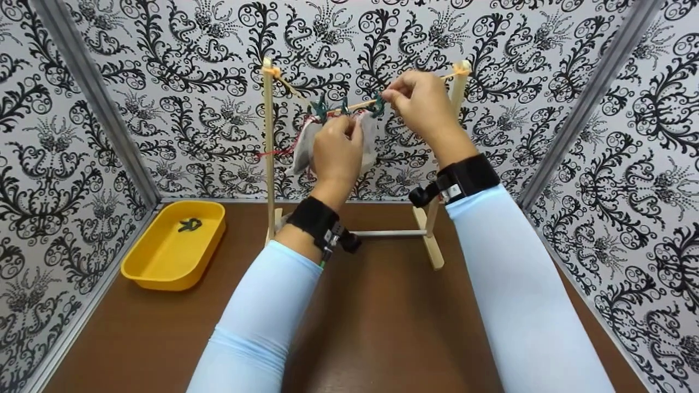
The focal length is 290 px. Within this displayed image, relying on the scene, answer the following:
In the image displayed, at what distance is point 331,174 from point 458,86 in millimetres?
299

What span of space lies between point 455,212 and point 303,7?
1.576 feet

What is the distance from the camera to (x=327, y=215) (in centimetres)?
43.1

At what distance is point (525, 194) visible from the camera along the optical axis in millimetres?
938

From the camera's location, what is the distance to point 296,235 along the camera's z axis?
16.43 inches

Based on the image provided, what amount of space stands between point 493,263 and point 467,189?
4.03 inches

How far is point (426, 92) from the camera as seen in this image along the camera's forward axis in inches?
17.44

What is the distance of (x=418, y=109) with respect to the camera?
44.4 centimetres

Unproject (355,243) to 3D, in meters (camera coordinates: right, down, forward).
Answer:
(0.013, 0.082, 0.475)

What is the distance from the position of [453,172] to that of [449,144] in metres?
0.04

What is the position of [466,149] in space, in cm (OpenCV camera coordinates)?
(17.5, -6.6, 42.0)

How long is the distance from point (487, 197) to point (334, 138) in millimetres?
240

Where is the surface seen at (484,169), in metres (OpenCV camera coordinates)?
(0.196, -0.036, 0.408)

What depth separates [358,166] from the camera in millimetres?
491

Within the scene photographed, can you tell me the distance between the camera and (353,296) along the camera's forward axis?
2.136 ft

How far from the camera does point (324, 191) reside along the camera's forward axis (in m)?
0.45

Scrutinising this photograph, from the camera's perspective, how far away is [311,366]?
54.7cm

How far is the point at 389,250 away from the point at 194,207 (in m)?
0.56
